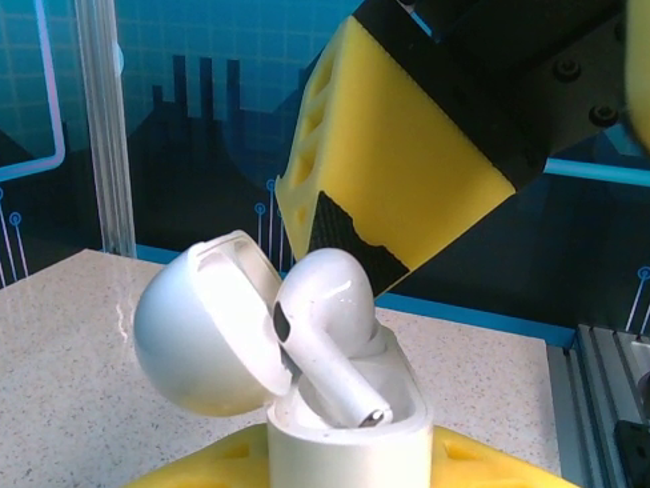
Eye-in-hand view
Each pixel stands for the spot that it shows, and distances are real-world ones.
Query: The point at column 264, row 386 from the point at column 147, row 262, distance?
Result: My estimate is 796mm.
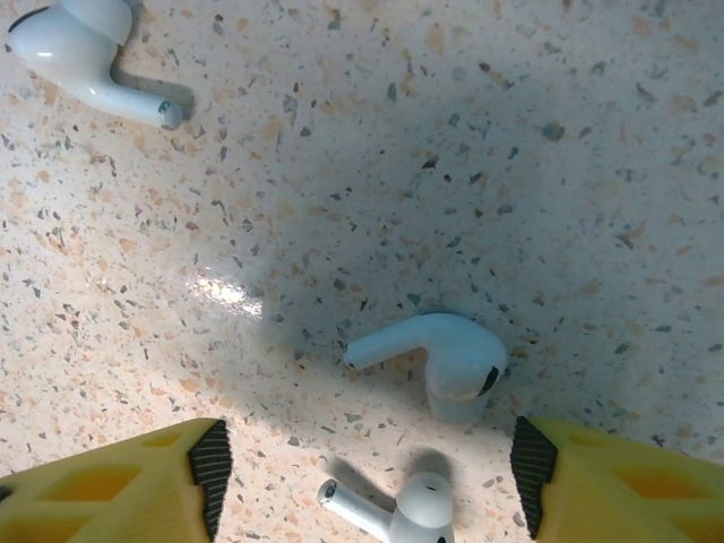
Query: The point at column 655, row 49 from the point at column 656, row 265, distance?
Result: My estimate is 38mm.
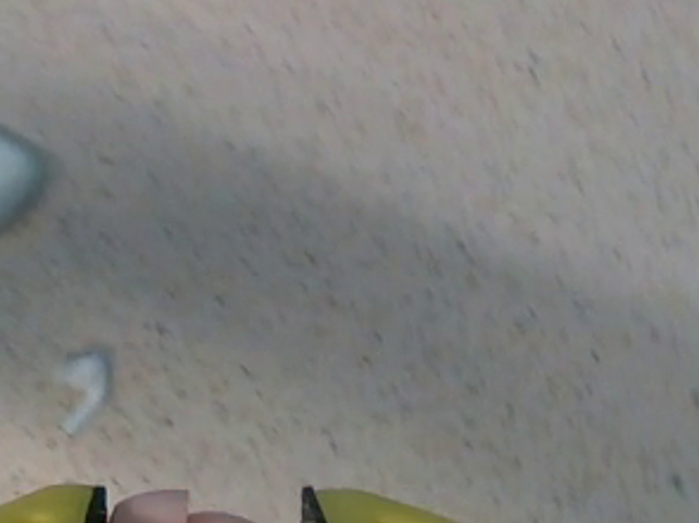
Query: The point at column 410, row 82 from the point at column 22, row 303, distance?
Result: My estimate is 198mm.
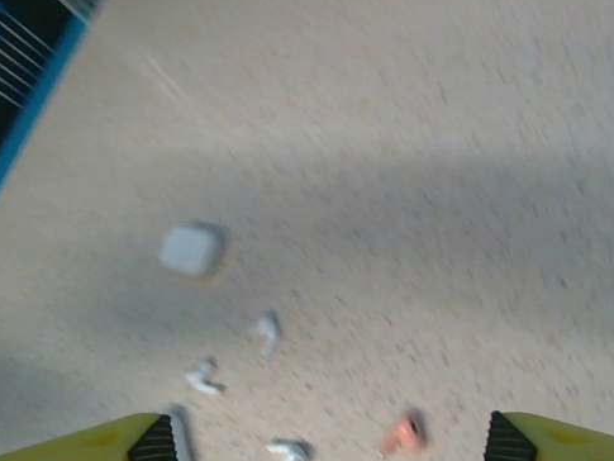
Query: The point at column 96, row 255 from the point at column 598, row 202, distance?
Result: My estimate is 466mm.
